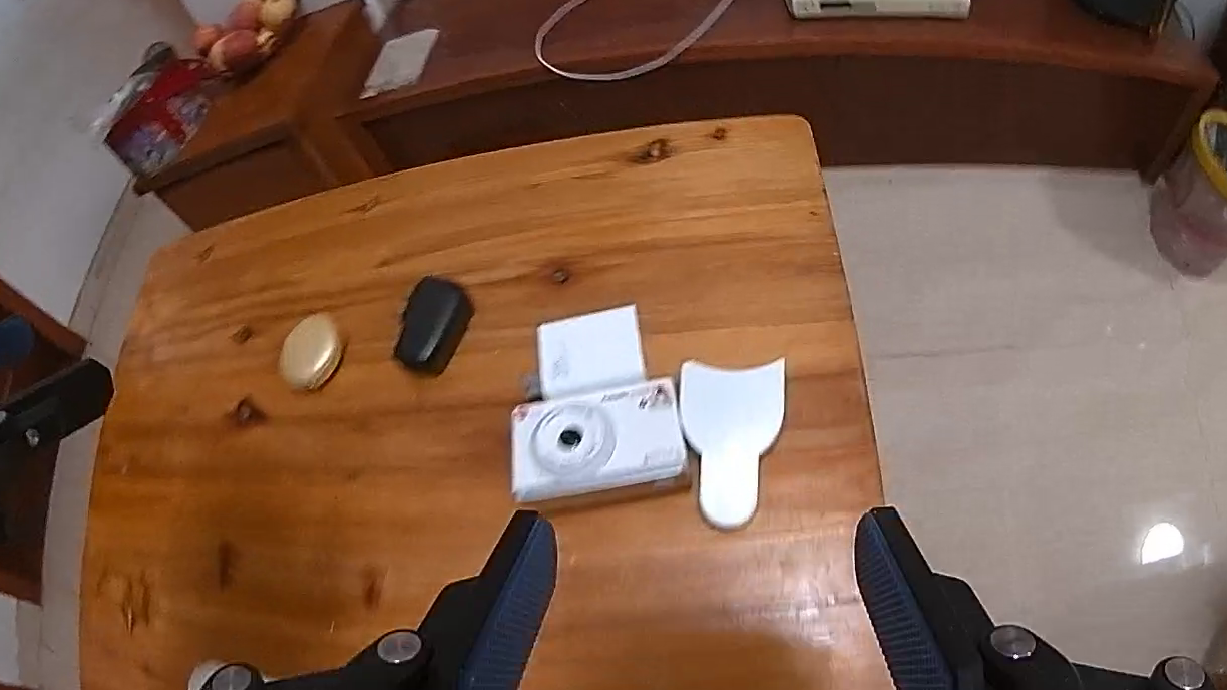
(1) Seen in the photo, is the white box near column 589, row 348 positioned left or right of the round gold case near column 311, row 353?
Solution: right
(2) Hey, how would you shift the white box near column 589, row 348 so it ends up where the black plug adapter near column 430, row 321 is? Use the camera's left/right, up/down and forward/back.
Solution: 9.9 centimeters to the left, then 1.6 centimeters up, then 1.9 centimeters forward
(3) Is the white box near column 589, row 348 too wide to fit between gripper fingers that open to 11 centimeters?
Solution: no
